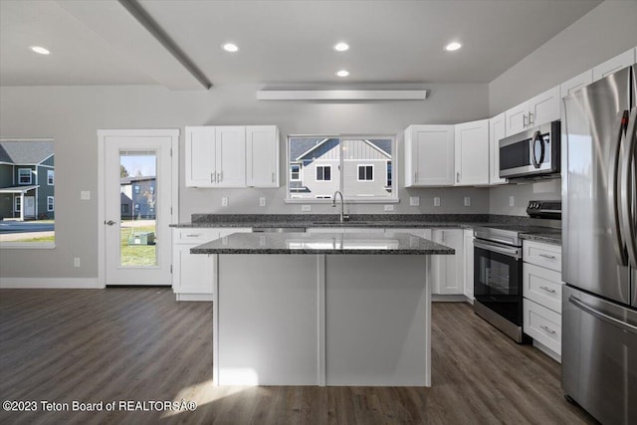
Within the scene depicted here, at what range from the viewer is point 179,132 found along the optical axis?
4625 millimetres

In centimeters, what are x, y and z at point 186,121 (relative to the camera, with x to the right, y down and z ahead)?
(-177, -122, 464)

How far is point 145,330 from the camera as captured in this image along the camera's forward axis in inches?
121

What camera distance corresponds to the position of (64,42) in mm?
3557

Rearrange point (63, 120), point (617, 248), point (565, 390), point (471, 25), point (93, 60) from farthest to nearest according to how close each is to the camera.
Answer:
point (63, 120) → point (93, 60) → point (471, 25) → point (565, 390) → point (617, 248)

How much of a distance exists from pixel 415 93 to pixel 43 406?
4.59 meters

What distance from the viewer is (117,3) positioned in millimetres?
2586

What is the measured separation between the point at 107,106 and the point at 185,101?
1.08 m

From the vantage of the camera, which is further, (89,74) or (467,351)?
(89,74)

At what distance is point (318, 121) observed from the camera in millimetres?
4582

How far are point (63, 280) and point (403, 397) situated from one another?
480 cm

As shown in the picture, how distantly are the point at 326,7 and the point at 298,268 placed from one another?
83.4 inches

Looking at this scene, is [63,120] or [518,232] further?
[63,120]

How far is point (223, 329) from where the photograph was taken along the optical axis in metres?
2.12

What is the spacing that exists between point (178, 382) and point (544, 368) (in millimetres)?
2435

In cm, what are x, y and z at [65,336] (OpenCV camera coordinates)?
(-214, 105, 291)

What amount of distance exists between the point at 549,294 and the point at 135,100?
513 centimetres

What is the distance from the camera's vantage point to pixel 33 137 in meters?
4.73

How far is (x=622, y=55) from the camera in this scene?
6.84ft

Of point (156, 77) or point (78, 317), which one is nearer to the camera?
point (78, 317)

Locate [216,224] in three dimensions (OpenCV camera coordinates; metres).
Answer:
(-1.18, 0.14, 4.00)

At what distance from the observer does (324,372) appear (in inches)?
82.9

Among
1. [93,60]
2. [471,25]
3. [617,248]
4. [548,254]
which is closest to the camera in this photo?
[617,248]
